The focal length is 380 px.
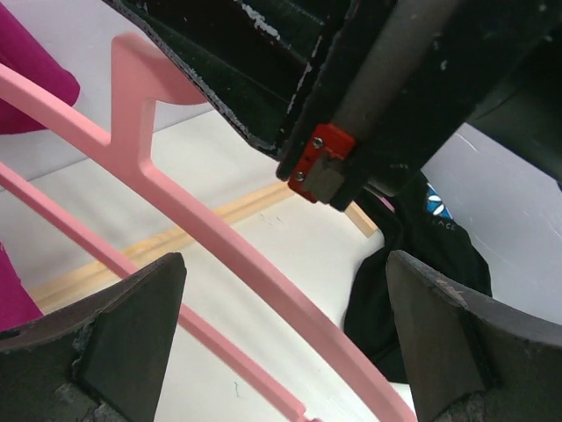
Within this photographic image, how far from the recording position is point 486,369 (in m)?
0.073

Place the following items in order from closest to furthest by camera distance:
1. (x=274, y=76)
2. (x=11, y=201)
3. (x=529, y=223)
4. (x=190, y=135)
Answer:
(x=274, y=76), (x=11, y=201), (x=529, y=223), (x=190, y=135)

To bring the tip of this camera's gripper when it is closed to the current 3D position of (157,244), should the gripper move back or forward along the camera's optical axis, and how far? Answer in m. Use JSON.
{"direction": "forward", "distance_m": 0.358}

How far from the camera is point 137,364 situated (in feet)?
0.334

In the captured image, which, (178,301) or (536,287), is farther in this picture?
(536,287)

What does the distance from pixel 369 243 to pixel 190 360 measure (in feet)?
1.083

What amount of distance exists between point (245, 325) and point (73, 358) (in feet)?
1.397

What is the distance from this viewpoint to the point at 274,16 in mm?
80

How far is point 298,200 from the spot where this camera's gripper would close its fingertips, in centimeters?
48.5

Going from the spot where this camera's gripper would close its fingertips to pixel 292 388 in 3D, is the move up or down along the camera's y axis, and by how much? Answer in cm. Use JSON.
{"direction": "down", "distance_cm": 19.3}

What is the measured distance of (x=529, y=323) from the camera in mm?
78

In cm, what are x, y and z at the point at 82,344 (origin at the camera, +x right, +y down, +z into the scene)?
(-3.9, 2.6, 7.6)

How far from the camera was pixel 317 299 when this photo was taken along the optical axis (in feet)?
1.748

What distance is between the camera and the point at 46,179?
0.533m

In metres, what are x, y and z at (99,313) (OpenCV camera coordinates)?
(-0.041, 0.023, 0.087)

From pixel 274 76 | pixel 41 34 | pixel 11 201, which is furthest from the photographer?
pixel 11 201

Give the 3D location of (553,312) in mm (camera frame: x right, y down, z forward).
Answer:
(447, 166, 605)

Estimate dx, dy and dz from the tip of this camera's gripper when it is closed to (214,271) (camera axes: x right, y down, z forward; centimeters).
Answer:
(-9.1, 6.2, 36.6)

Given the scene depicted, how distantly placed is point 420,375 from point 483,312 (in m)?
0.037

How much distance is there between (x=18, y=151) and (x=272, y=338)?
0.400 metres

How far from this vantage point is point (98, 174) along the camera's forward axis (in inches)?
22.02

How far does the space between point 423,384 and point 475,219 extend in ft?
1.945

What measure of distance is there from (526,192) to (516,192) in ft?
0.043

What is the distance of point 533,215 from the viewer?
0.561 m

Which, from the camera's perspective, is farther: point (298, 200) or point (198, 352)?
point (298, 200)

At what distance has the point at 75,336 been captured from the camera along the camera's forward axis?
74 millimetres
